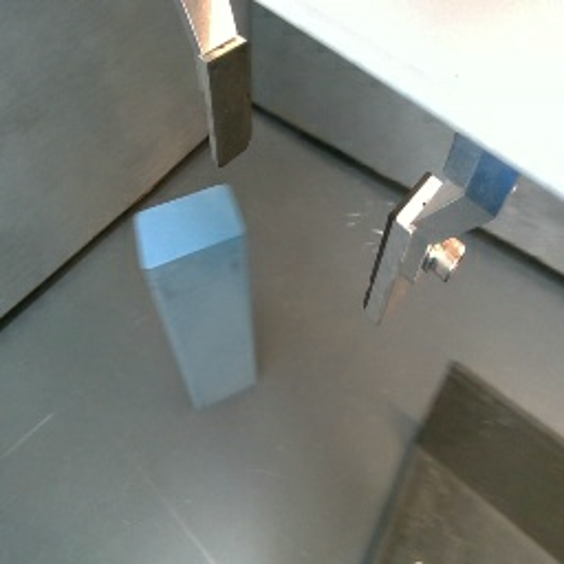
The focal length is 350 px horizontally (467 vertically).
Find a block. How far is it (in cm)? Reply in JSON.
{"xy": [190, 250], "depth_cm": 13.5}
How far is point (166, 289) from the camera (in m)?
0.14
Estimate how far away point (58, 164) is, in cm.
25.5
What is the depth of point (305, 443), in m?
0.20
